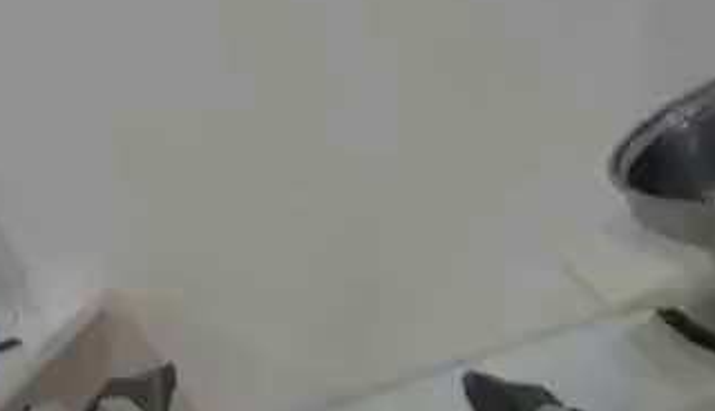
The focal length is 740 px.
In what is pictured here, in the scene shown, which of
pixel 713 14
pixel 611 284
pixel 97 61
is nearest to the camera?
pixel 611 284

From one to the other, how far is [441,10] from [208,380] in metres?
0.46

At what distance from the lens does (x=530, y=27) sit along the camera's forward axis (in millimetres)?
677

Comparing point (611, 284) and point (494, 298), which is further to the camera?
point (494, 298)

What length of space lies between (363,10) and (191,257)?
310mm

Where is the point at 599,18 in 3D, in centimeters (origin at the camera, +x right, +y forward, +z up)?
(21.0, 66.8, 16.4)

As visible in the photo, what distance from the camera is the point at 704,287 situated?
0.32 m

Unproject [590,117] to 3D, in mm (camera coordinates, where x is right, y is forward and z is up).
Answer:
(210, 693, 80)

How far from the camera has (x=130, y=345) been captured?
2.636ft

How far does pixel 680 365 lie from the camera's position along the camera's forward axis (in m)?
0.36

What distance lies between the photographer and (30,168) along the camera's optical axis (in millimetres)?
762

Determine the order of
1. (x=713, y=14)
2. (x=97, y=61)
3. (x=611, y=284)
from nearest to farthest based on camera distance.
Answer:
(x=611, y=284), (x=713, y=14), (x=97, y=61)

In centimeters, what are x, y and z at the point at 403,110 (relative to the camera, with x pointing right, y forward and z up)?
(4.1, 70.9, 9.1)

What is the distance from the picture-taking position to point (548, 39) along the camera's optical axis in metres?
0.68

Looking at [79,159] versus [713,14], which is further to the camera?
[79,159]

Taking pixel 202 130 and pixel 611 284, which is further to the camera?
pixel 202 130

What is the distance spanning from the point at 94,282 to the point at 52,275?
51mm

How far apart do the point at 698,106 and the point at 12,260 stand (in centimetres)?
68.5

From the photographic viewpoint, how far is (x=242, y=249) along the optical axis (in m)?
0.76

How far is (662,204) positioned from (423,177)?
1.321 ft

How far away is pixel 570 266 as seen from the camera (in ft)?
1.20

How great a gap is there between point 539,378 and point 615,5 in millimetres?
336

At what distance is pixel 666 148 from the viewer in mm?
460
